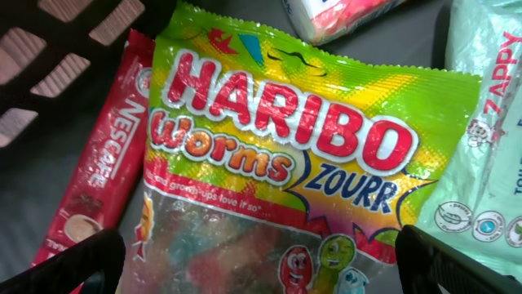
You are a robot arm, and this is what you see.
**Lateral offset direction of the pale green wipes pack at 471,209 relative to the TCP: left or right?**
right

**remaining fingertip advance to the pale green wipes pack at 471,209 in mm? Leave out the unit.**
17

**Can you tell me the distance from the gripper's fingers to the colourful snack packet at 303,139 in mm? Leave out the unit.**
44

